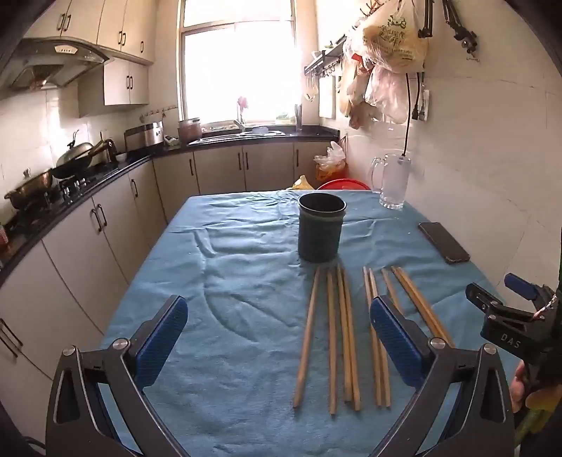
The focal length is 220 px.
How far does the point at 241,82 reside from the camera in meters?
1.701

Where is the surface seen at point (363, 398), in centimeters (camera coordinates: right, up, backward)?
(9.1, -17.8, -17.1)

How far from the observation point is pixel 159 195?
5.109 feet

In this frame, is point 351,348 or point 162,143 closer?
point 351,348

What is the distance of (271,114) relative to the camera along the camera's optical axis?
1.892 meters

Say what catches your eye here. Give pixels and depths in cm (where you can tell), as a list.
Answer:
- wrinkled blue cloth [239,288]: 32.7 cm
- table [245,422]
- dark round holder [320,231]: 34.6 cm

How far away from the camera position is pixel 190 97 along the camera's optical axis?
5.631ft

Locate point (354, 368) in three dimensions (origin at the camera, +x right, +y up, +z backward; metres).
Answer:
(0.086, -0.155, -0.203)

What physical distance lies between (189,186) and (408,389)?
172.5 centimetres

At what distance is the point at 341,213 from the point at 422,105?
0.621 m

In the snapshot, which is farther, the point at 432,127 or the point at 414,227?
the point at 432,127

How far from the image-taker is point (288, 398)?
0.590 feet

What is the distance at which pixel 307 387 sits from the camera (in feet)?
0.626

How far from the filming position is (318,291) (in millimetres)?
322

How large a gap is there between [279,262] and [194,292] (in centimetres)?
15.7

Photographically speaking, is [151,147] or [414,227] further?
[151,147]

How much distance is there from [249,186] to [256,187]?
0.054 meters

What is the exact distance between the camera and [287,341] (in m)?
0.248
